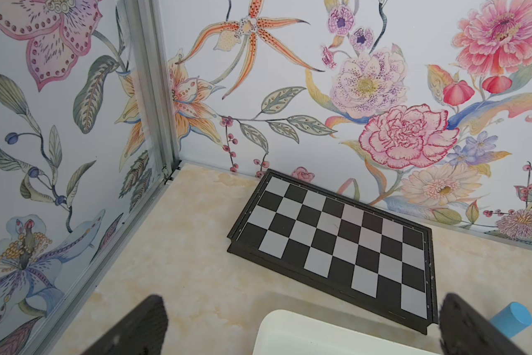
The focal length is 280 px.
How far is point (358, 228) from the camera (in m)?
0.469
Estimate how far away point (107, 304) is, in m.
0.358
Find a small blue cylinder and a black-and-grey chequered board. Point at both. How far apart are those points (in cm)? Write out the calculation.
Small blue cylinder: at (511, 320), depth ~ 38.6 cm
Black-and-grey chequered board: at (359, 253), depth ~ 43.6 cm
Difference in the image plane ~ 21.3 cm
Depth difference = 43.6 - 38.6 = 5.0 cm
Distance = sqrt(difference in the image plane**2 + depth difference**2) = sqrt(21.3**2 + 5.0**2) = 21.9 cm
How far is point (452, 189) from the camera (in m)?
0.538
